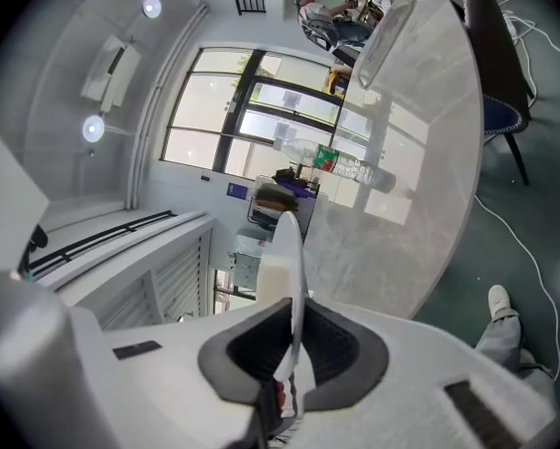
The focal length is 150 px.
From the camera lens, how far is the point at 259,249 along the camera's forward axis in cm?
317.3

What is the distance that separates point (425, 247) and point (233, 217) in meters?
3.62

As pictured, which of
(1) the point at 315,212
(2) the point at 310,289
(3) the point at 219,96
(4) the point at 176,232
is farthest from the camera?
(3) the point at 219,96

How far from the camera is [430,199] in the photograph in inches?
5.29

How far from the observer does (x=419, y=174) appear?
0.16 m

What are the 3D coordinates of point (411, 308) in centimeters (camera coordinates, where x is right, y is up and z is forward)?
(15.3, -10.1, 12.6)

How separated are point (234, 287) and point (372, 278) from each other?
4789 millimetres

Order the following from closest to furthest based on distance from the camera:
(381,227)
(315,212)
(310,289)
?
(381,227) < (310,289) < (315,212)

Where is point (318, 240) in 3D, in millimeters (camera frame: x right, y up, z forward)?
(148, -61, 558)

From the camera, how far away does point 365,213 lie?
285 millimetres

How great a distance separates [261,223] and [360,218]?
3009mm

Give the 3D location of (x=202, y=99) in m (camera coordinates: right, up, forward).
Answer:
(-2.152, 3.329, 3.135)

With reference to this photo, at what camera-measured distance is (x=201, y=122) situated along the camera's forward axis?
3.31 m

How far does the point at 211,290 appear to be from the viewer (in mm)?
4137

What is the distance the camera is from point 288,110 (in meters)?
3.15

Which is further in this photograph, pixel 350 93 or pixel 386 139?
pixel 350 93

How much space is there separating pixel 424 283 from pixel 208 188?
3867mm

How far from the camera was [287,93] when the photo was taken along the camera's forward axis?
302.6 cm

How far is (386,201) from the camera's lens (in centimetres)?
22.4

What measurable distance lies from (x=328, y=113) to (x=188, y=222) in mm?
4063

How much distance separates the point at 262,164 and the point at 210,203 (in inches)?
61.09

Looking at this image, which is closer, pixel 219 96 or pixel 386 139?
pixel 386 139

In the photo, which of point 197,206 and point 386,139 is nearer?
point 386,139
